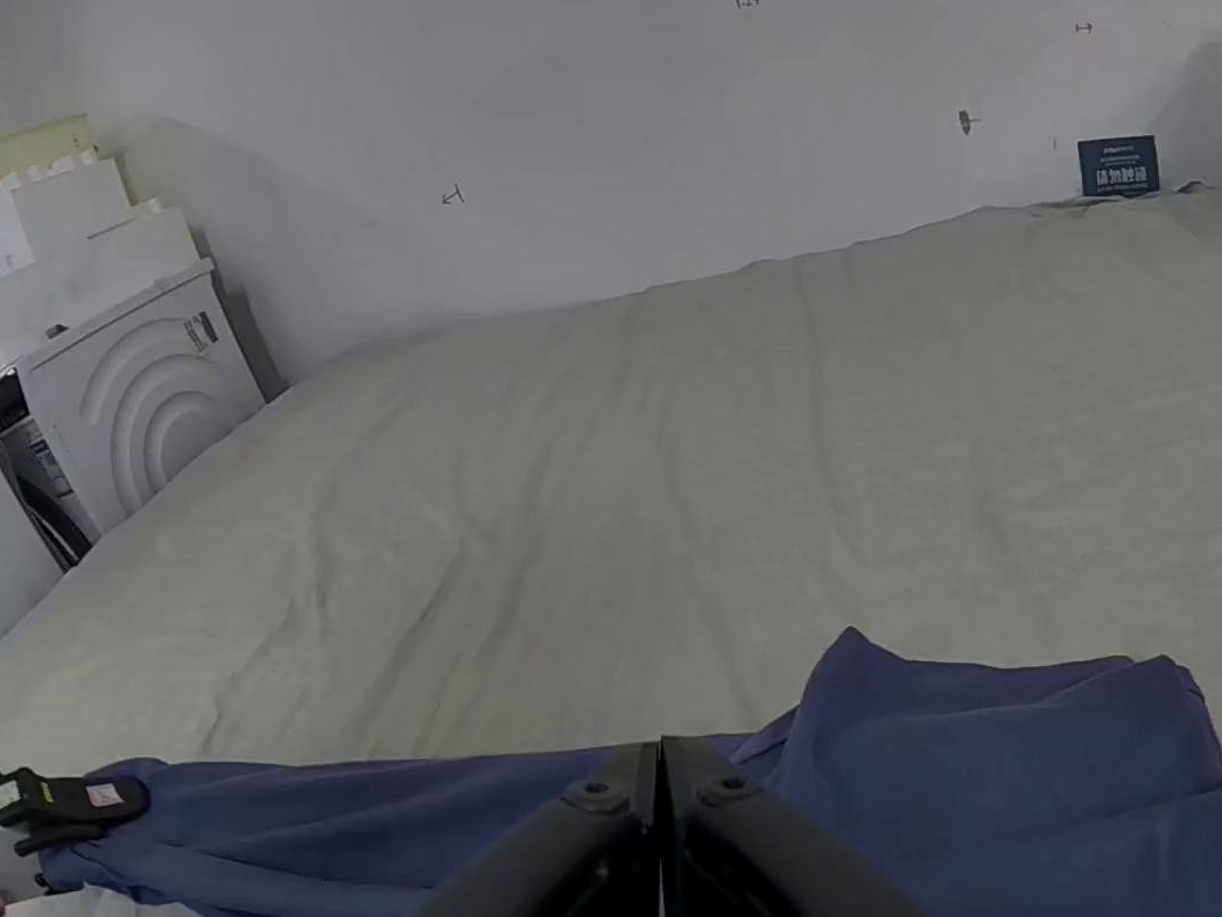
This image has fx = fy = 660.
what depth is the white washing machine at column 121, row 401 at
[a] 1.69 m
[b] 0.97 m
[b] 0.97 m
